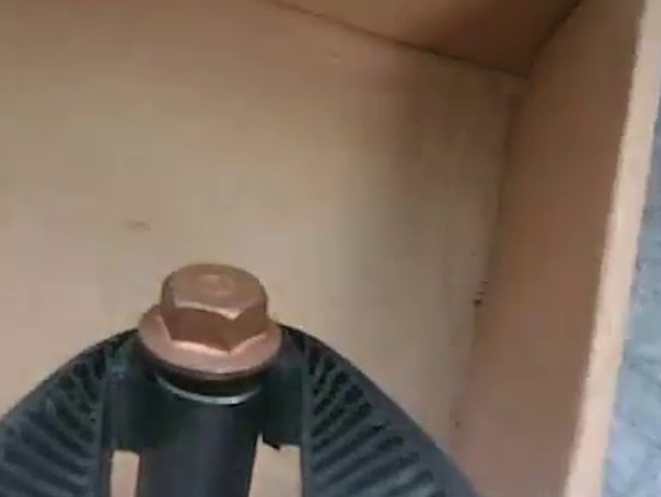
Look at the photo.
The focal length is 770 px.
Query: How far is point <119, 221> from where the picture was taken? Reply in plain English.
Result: 19.7cm, roughly.
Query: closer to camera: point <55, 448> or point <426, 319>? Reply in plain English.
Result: Point <55, 448>, it seems.
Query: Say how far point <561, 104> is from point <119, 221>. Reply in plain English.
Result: Looks like 11.2cm.
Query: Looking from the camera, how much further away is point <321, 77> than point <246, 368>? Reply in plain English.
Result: 10.0cm farther.
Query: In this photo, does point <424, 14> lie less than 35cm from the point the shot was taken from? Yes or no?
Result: Yes
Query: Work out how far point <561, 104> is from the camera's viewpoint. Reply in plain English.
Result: 17.7cm from the camera.
